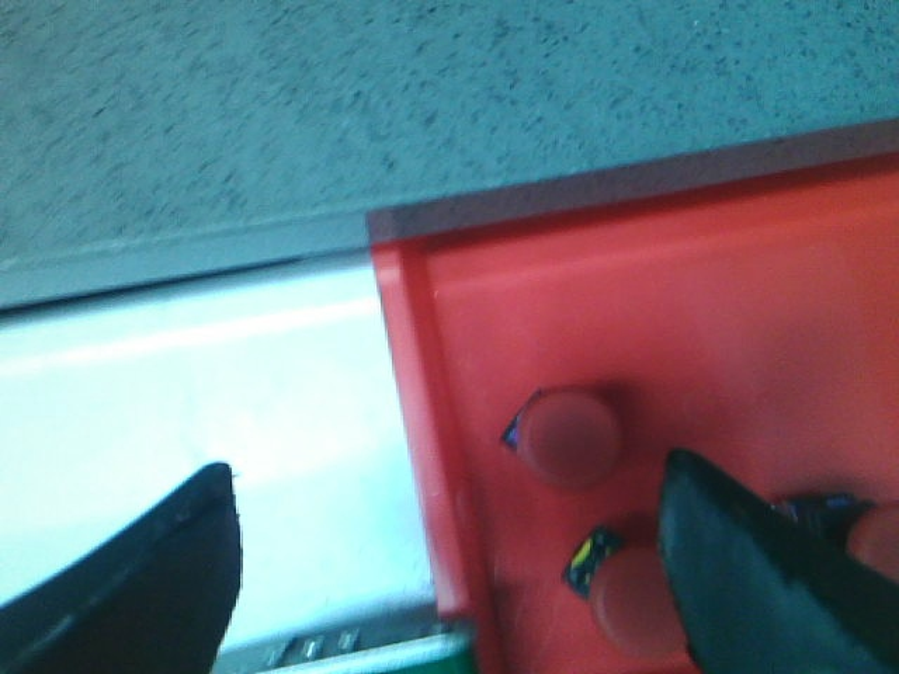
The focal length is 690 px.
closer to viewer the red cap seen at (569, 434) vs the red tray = red cap
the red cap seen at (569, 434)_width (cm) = 3.6
